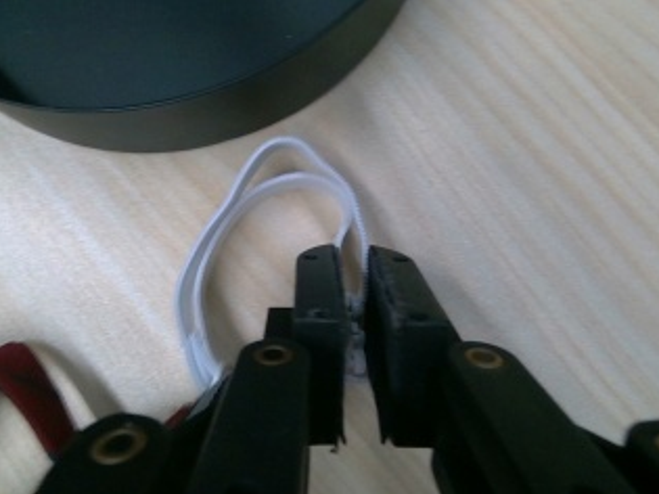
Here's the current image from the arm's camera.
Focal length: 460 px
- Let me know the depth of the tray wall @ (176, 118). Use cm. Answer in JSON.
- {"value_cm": 9.7}
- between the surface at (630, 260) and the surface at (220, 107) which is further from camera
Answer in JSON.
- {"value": "surface at (630, 260)"}
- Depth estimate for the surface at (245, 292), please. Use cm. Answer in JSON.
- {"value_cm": 11.6}
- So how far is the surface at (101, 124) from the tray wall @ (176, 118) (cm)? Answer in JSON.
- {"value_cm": 1.6}
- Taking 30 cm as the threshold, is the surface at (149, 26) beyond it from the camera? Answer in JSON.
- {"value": false}
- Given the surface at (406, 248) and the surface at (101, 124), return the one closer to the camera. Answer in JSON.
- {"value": "surface at (101, 124)"}
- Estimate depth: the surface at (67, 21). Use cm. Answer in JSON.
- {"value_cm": 11.6}
